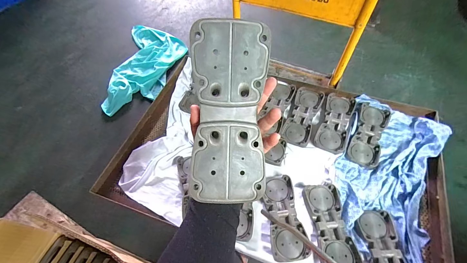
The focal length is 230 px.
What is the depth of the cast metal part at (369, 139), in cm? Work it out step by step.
Opposite edges: (374, 106), (359, 165)
Actual size ≈ 21.8 cm
Apparent size = √((374 - 359)² + (165 - 106)²) = 61 px
Depth = focal length × actual size / apparent size = 230 × 21.8 / 61 = 82.2 cm
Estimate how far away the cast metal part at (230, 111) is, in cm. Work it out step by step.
Opposite edges: (227, 18), (219, 203)
Actual size ≈ 23.8 cm
Apparent size = √((227 - 219)² + (203 - 18)²) = 185 px
Depth = focal length × actual size / apparent size = 230 × 23.8 / 185 = 29.6 cm
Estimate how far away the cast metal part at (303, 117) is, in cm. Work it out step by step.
Opposite edges: (313, 88), (291, 144)
Actual size ≈ 22.6 cm
Apparent size = √((313 - 291)² + (144 - 88)²) = 60 px
Depth = focal length × actual size / apparent size = 230 × 22.6 / 60 = 86.6 cm
